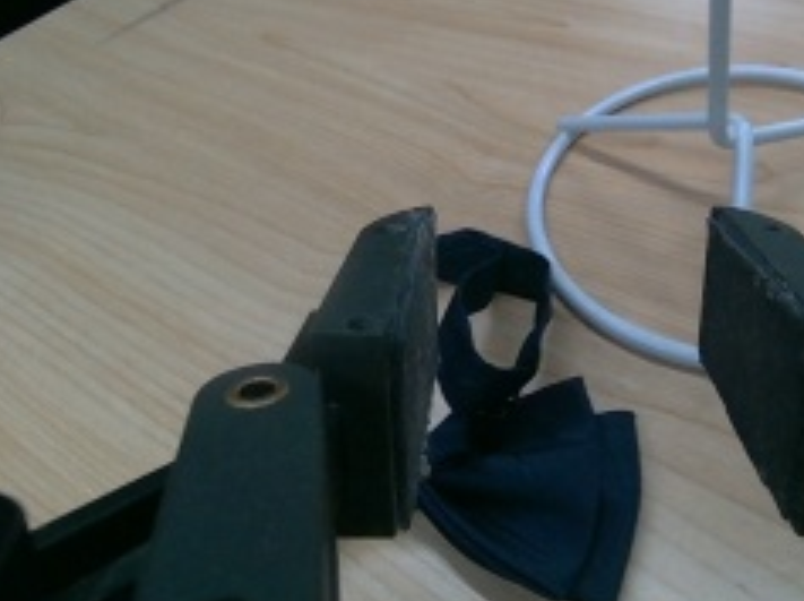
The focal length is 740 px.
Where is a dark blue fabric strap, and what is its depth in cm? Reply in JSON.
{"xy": [527, 497], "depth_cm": 16.5}
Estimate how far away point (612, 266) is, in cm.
22.3
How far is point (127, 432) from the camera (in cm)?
20.7
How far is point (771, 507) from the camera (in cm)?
16.6
